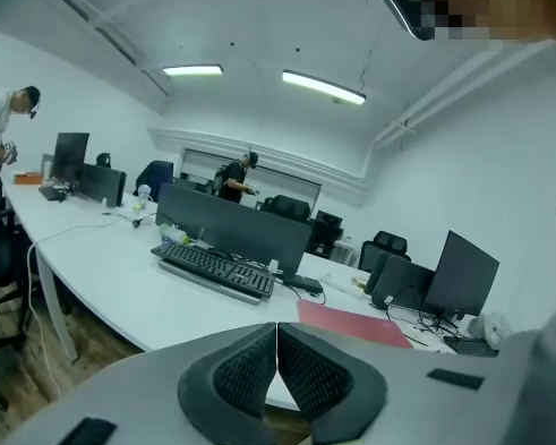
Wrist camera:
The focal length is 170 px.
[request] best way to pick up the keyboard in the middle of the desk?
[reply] Grip a long edge, keep it level, mind any cable
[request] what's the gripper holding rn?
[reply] Nothing, the jaws look empty
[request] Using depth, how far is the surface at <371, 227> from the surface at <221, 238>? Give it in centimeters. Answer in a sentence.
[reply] The distance of the surface at <371, 227> from the surface at <221, 238> is about 296 centimeters.
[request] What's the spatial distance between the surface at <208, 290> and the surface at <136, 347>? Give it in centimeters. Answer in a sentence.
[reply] Going straight from the surface at <208, 290> to the surface at <136, 347> covers 26 centimeters.
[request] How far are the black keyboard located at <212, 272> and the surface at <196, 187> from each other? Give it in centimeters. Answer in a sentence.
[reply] distance from the black keyboard located at <212, 272> to the surface at <196, 187> is roughly 404 centimeters
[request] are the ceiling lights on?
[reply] Yes, they're lit
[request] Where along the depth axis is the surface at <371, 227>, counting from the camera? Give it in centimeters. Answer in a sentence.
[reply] The surface at <371, 227> appears at a camera distance of 295 centimeters.
